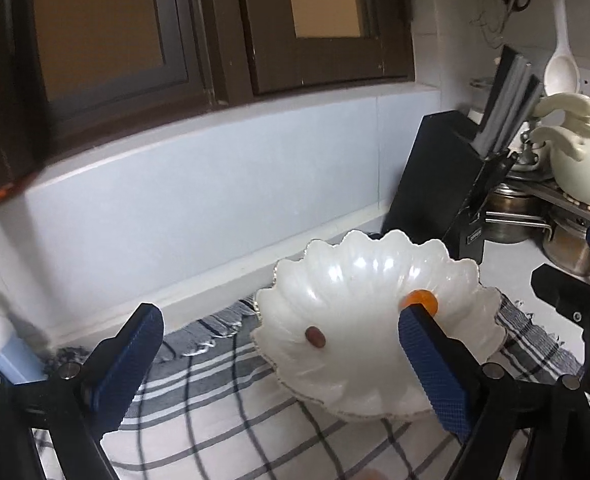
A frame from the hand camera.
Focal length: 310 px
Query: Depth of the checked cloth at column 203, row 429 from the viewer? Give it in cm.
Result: 27.7 cm, roughly.
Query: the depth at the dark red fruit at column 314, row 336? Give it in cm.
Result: Approximately 35.6 cm.
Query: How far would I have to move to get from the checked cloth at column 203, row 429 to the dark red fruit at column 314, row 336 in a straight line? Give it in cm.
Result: That's roughly 16.7 cm.
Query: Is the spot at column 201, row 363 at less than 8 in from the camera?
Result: No
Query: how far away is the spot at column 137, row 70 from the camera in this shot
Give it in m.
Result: Somewhere near 0.376 m.
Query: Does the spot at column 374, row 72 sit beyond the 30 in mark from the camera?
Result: No
